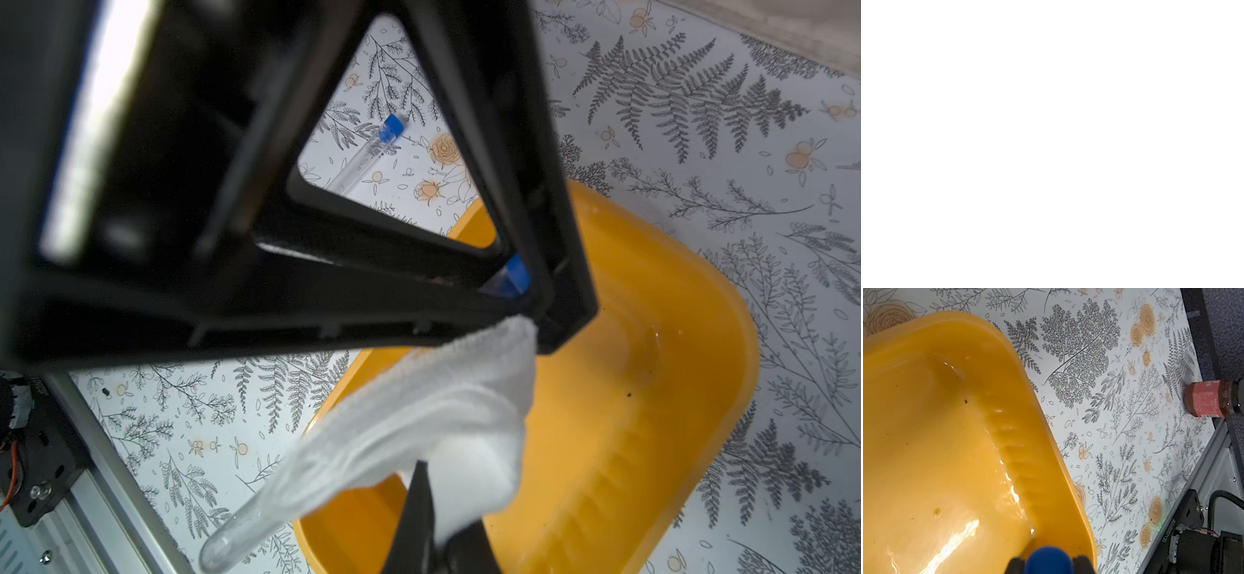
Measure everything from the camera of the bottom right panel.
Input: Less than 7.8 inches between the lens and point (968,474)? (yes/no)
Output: no
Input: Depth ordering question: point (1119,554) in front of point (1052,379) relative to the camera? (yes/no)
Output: no
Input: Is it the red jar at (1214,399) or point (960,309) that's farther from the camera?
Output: That would be the red jar at (1214,399).
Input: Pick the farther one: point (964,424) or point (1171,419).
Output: Point (1171,419).
